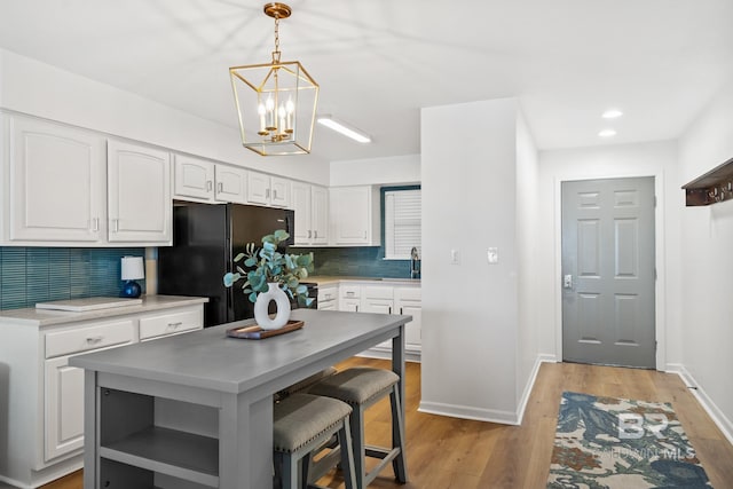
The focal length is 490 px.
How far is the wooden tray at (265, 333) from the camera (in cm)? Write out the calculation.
Edge pixels: (226, 335), (304, 325)
Real span ≈ 35.0 cm
Apparent span = √((304 − 226)² + (335 − 325)²) = 79 px
Distance from the camera = focal length × real span ÷ apparent span = 490 × 35.0 ÷ 79 = 217.1 cm
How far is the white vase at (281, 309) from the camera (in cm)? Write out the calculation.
Edge pixels: (272, 282), (272, 330)
Real span ≈ 21.5 cm
Apparent span = 330 − 282 = 48 px
Distance from the camera = focal length × real span ÷ apparent span = 490 × 21.5 ÷ 48 = 219.5 cm
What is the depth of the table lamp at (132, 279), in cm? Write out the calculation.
Edge pixels: (132, 255), (132, 298)
Real span ≈ 30.8 cm
Apparent span = 298 − 255 = 43 px
Distance from the camera = focal length × real span ÷ apparent span = 490 × 30.8 ÷ 43 = 351.0 cm
